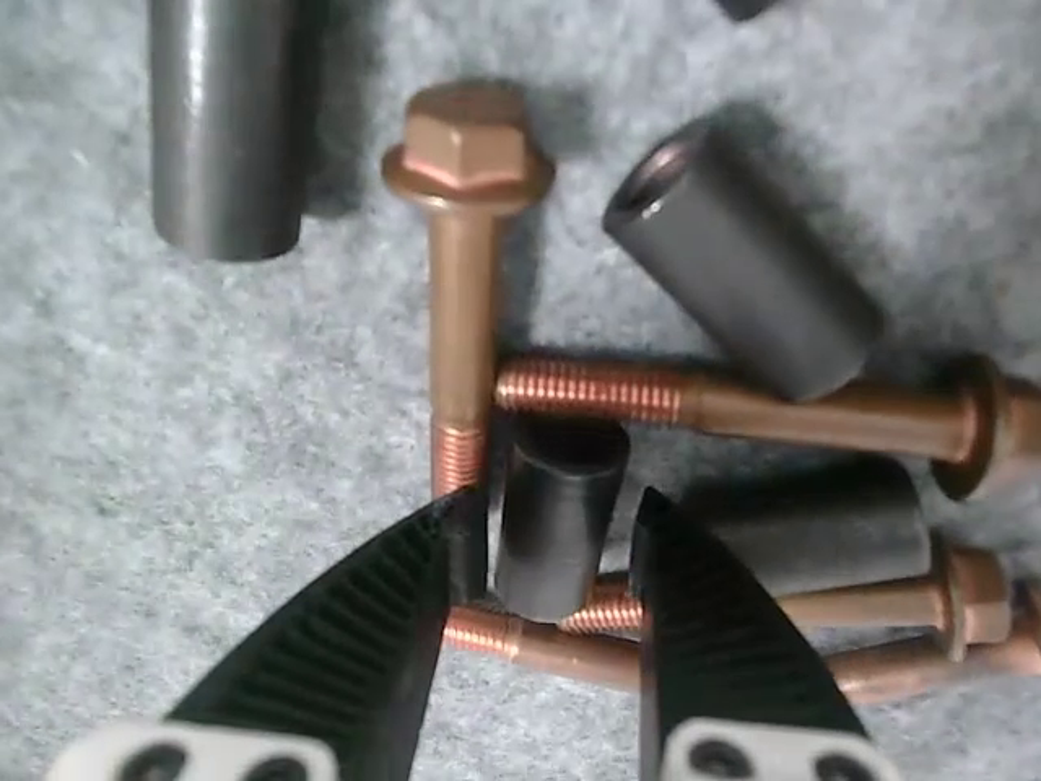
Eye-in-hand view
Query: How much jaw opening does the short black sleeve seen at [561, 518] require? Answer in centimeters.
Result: It measures about 1.7 cm.
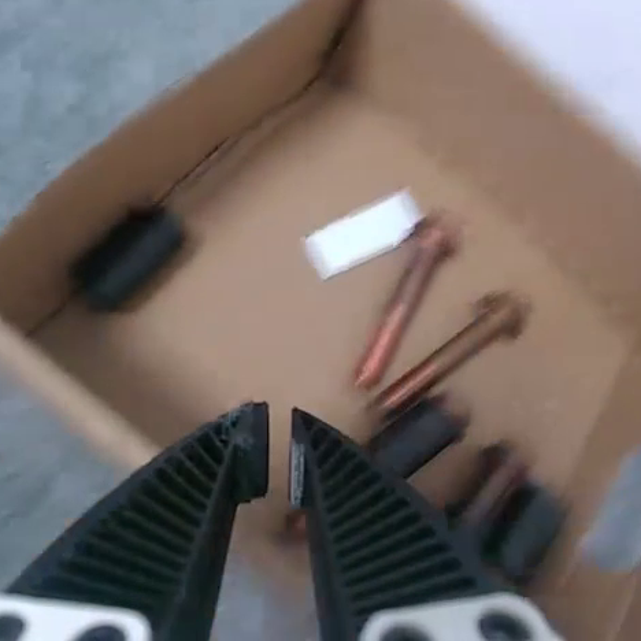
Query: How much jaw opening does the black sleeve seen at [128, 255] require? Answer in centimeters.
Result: It measures about 2.0 cm.
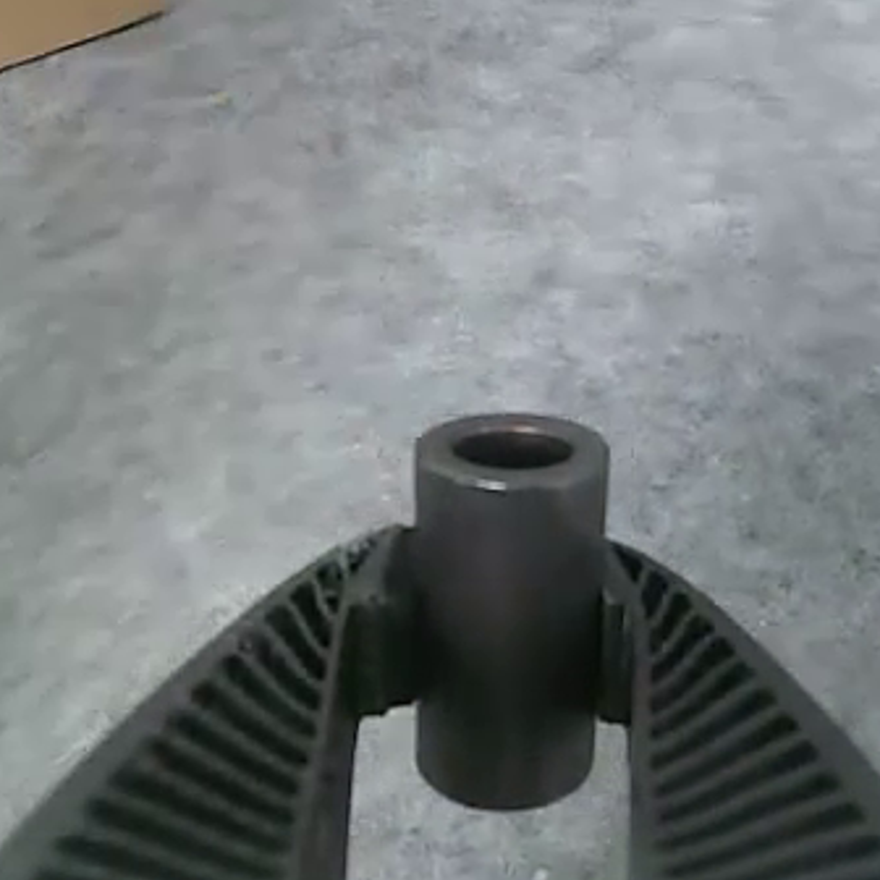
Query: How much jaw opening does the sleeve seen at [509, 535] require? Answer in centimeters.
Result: It measures about 1.8 cm.
